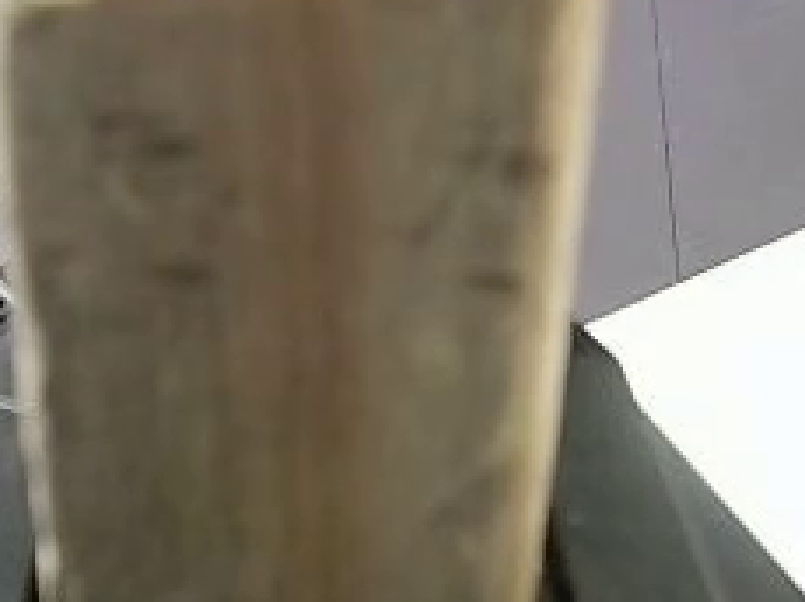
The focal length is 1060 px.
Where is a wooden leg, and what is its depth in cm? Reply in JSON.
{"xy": [299, 138], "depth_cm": 5.1}
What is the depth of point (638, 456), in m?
0.063
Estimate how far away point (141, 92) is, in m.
0.050
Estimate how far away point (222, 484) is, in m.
0.054
